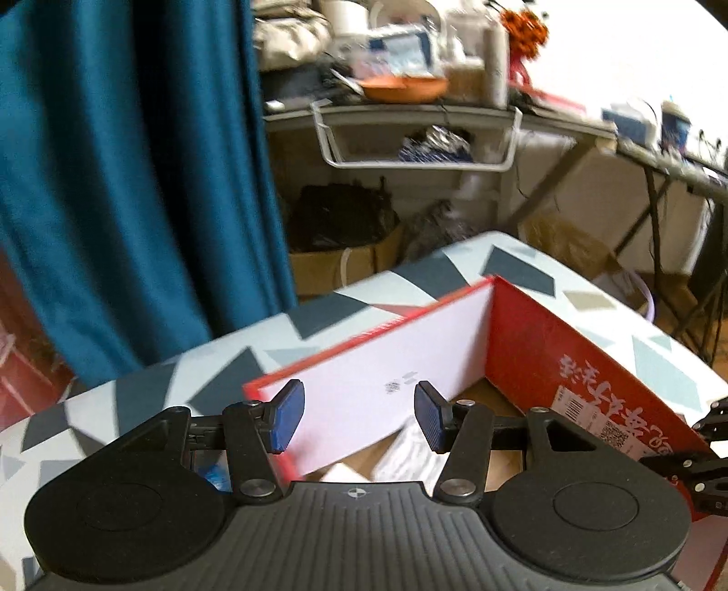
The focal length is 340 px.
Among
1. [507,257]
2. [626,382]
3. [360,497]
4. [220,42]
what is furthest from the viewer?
[507,257]

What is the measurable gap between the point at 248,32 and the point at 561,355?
596 millimetres

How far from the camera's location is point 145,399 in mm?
348

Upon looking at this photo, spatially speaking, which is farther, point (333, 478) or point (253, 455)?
point (333, 478)

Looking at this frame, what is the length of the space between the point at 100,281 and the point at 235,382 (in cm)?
20.7

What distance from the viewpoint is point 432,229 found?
102.5 cm

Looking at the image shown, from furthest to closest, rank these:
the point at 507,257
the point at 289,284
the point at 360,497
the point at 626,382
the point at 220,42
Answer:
the point at 289,284, the point at 507,257, the point at 220,42, the point at 626,382, the point at 360,497

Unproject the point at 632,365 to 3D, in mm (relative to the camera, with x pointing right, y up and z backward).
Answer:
(360, -77, -333)

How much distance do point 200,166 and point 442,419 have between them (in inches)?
15.08

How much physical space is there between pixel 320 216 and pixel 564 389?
77.5 cm

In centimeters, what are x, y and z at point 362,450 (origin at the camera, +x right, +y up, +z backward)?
(0.5, -12.9, -28.7)

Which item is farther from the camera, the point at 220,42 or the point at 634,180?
the point at 634,180

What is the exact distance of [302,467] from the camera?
26.2 centimetres

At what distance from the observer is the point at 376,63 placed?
59.5cm

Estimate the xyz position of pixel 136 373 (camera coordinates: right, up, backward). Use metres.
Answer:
(-0.299, -0.090, -0.382)

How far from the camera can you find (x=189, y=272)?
0.408 m

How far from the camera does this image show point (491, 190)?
1.092 meters

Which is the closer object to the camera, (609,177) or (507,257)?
(507,257)

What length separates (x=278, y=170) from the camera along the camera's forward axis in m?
1.039

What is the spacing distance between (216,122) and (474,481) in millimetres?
416

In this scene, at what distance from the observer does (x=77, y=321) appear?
0.314m

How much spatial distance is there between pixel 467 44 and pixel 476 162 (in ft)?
1.560

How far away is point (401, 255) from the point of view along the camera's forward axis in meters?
0.999
